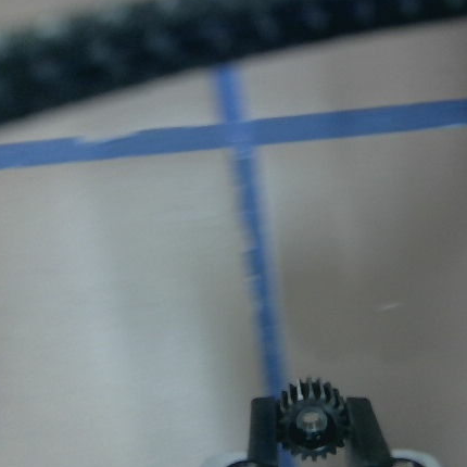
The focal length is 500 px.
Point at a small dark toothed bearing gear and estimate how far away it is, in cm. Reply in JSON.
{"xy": [313, 419], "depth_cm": 14.2}
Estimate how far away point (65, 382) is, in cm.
21.4
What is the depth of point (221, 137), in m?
0.187
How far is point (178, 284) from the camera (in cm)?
20.1
